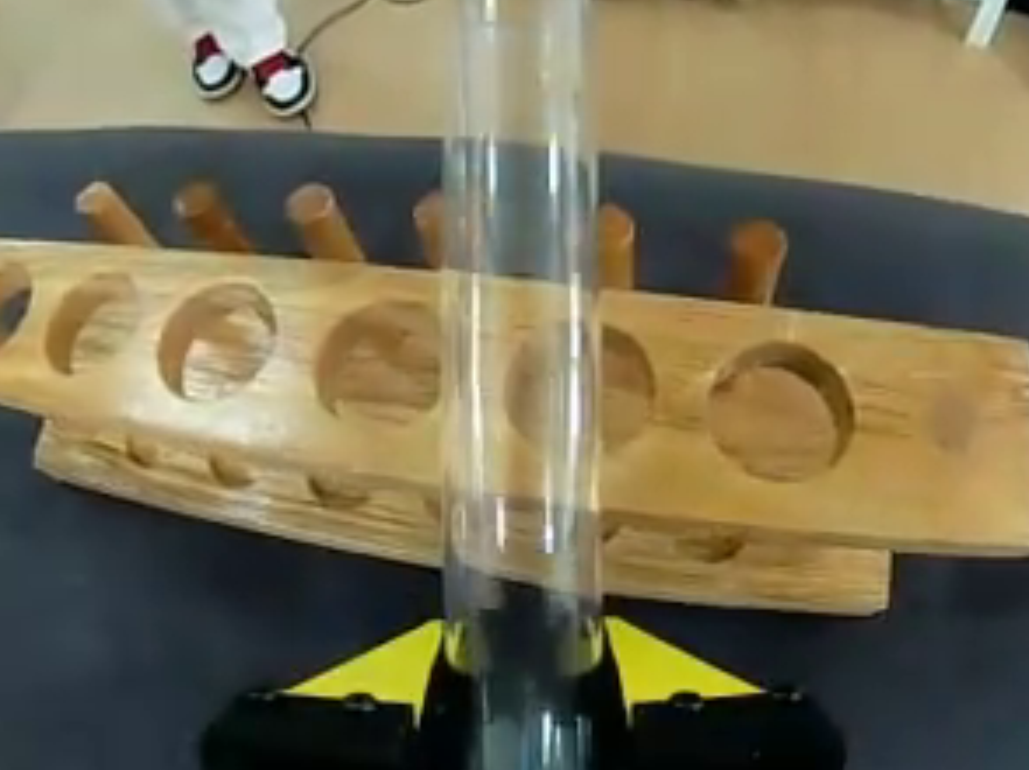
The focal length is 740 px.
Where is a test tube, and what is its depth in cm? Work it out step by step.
Pixel: (526, 148)
Edges: (446, 554), (596, 554)
Apparent size = 596 - 446 = 150 px
Actual size ≈ 2.1 cm
Distance from the camera = focal length × actual size / apparent size = 740 × 2.1 / 150 = 10.4 cm
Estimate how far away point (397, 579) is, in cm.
18.0
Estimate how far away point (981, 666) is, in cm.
15.7
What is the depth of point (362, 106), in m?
1.322
